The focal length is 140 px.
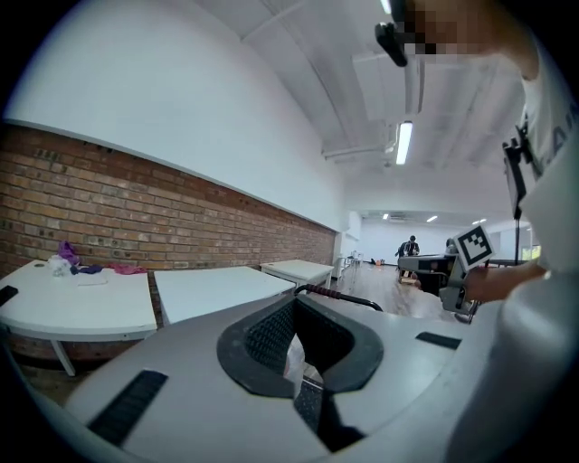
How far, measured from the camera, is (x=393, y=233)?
17.735 ft

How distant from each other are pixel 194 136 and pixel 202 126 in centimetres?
10.0

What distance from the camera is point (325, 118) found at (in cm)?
188.6

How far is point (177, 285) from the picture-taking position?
0.580 meters

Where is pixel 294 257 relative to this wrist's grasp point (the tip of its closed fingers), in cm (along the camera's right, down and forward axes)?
(3.2, 35.1, 193.3)

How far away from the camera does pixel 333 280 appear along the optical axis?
3594 millimetres

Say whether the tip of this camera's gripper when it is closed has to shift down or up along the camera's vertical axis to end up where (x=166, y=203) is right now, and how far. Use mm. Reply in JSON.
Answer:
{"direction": "up", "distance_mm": 235}

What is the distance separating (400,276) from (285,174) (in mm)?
4640

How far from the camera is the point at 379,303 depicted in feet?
7.146

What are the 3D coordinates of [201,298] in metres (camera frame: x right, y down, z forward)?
(-0.419, 0.317, 0.526)

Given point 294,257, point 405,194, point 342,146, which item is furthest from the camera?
point 405,194

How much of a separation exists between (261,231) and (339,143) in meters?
2.429

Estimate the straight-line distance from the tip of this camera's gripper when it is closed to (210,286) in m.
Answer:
0.793

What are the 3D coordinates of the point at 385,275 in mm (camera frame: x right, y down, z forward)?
(3609, 1723, 4516)

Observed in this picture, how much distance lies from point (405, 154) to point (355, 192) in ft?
6.079

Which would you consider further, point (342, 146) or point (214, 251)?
point (342, 146)

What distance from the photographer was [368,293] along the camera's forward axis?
8.839ft

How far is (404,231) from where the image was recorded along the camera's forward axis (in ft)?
16.934

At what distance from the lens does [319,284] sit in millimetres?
3034

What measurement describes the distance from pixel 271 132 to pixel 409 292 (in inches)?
167.92

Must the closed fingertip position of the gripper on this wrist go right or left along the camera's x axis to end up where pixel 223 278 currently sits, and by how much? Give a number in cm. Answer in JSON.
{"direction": "left", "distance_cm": 47.8}

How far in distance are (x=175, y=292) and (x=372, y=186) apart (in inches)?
169.71

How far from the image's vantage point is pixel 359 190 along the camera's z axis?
3.604 m

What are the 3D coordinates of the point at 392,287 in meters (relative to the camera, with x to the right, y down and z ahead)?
(2.753, 1.555, 3.105)

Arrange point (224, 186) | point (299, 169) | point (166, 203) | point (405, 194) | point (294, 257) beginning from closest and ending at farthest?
point (166, 203) < point (224, 186) < point (299, 169) < point (294, 257) < point (405, 194)

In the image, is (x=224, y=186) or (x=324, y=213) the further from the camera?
(x=324, y=213)

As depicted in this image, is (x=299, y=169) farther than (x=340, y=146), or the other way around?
(x=340, y=146)
